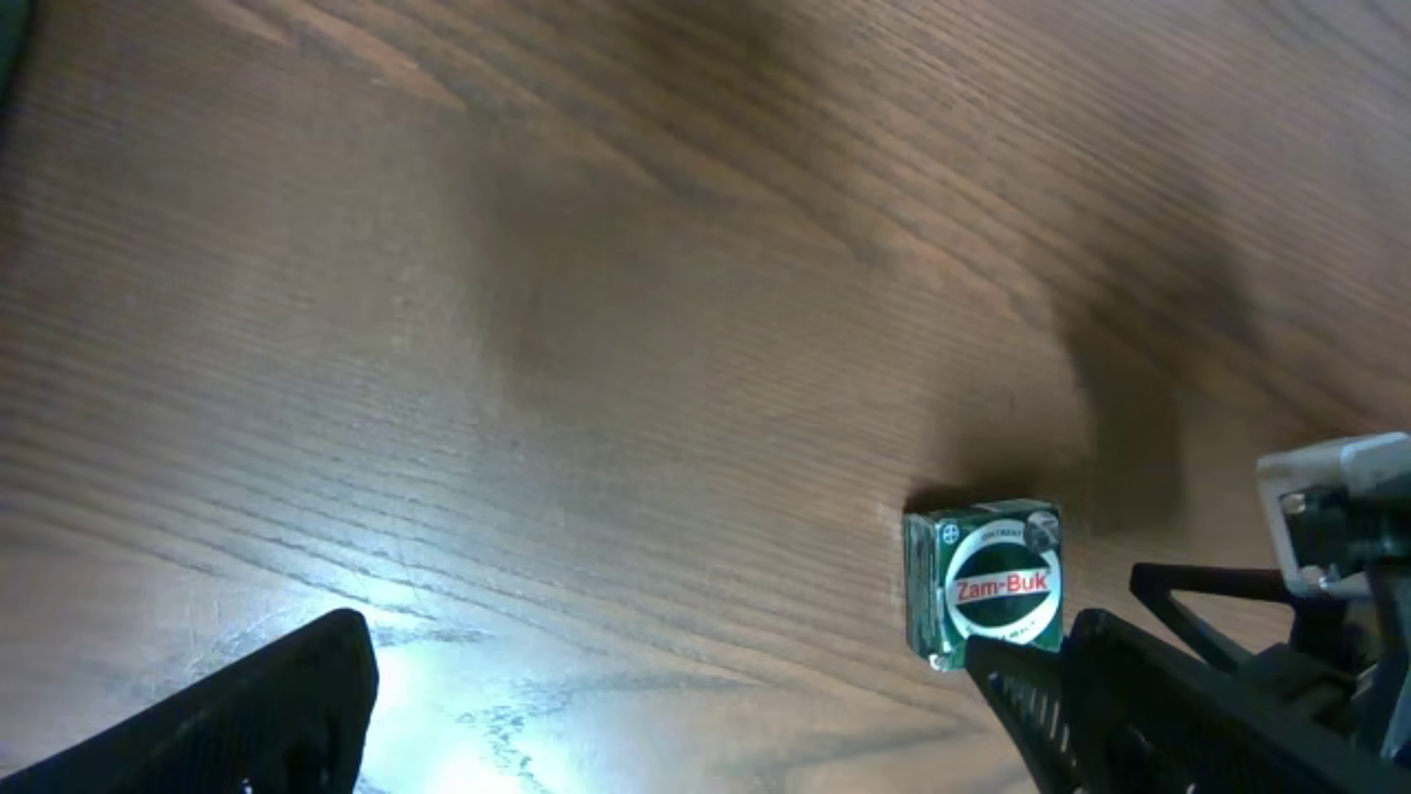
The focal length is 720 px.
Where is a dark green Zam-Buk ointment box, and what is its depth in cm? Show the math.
Pixel: (986, 548)
Endpoints: (907, 588), (1061, 581)
Apparent span = sqrt((1061 - 907)^2 + (588 - 581)^2) = 154 px
Physical span: about 6.4 cm
Depth = focal length * physical span / apparent span = 720 * 6.4 / 154 = 29.9 cm
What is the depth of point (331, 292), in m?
0.244
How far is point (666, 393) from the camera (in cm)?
27.8
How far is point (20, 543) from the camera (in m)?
0.219
